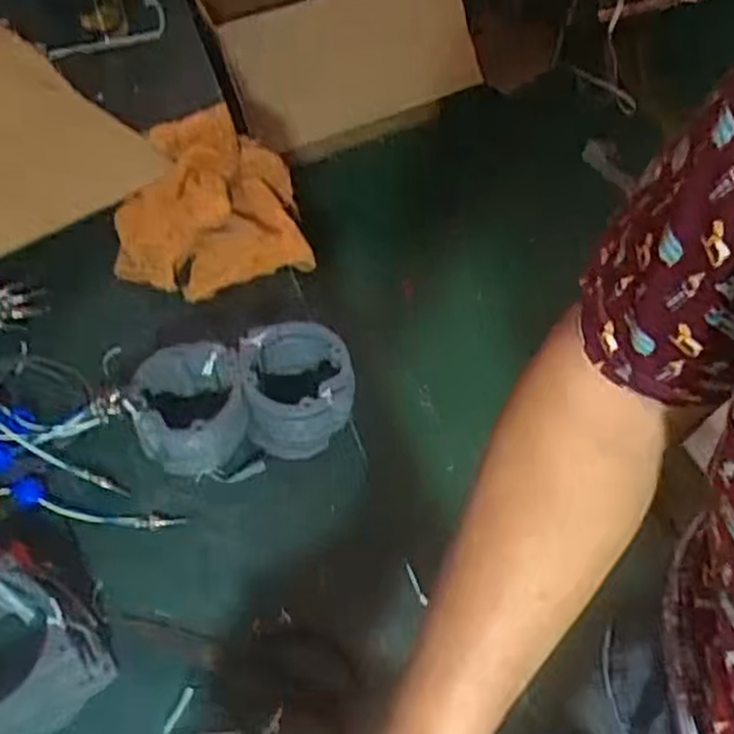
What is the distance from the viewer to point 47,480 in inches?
29.22

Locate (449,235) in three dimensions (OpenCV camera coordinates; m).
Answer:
(0.220, -0.351, 2.151)

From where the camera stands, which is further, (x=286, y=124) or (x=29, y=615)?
(x=286, y=124)

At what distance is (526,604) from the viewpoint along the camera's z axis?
0.389m

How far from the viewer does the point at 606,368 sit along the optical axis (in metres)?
0.360

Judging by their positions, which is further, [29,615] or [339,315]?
[339,315]

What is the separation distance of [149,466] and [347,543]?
0.655 feet

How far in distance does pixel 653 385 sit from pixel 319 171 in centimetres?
176.6

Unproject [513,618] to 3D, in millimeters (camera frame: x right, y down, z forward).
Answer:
(71, 122, 390)

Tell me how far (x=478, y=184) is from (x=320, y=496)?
60.33 inches

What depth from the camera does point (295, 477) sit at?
29.84 inches

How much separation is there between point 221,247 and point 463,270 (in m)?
1.444

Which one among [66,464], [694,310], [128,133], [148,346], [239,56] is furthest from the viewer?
[239,56]

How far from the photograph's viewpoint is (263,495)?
749 millimetres

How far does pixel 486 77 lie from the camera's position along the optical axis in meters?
1.981

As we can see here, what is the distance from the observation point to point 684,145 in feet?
1.001

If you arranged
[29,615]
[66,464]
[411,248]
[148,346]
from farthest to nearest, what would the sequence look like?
[411,248] → [148,346] → [66,464] → [29,615]

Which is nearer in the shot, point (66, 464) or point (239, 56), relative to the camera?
point (66, 464)

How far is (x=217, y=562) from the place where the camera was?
71.9 cm

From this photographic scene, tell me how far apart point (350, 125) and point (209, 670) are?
4.872ft

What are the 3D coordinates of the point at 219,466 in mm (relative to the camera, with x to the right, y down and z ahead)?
(-137, 93, 751)

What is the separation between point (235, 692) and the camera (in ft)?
2.129

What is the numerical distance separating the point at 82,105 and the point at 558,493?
0.832 metres
